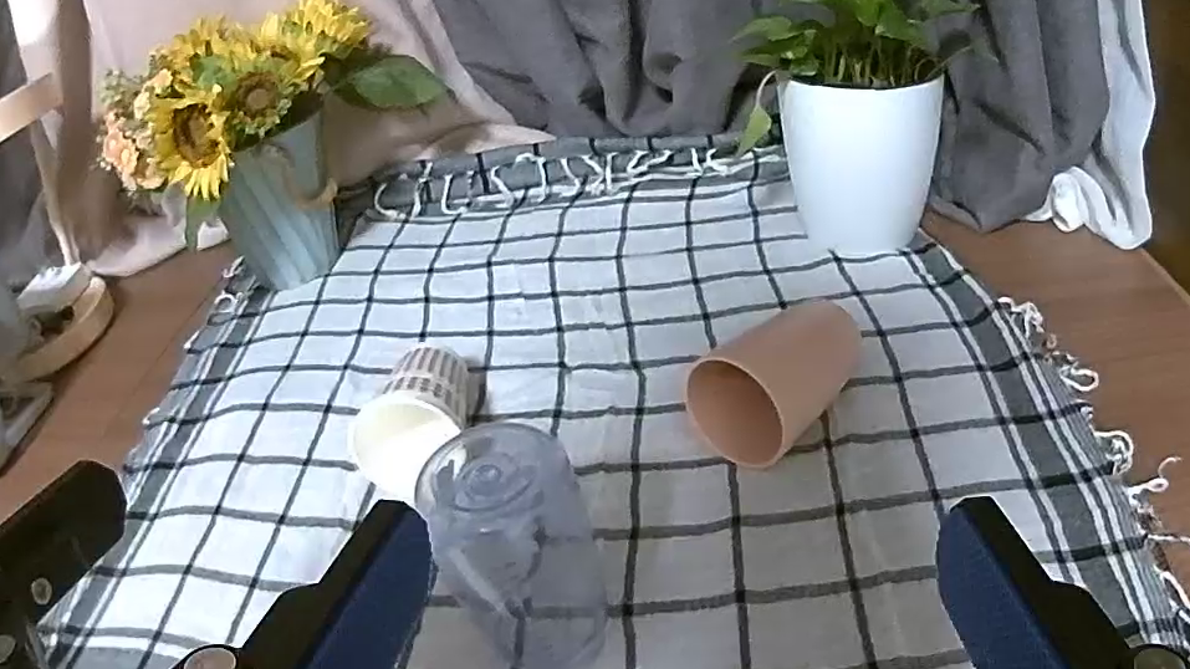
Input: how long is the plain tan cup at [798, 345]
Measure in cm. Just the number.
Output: 11.9
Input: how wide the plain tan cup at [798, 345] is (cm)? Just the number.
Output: 6.5
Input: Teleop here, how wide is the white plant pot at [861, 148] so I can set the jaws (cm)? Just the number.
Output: 12.2
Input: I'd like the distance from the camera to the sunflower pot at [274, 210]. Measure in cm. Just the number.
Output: 65.0
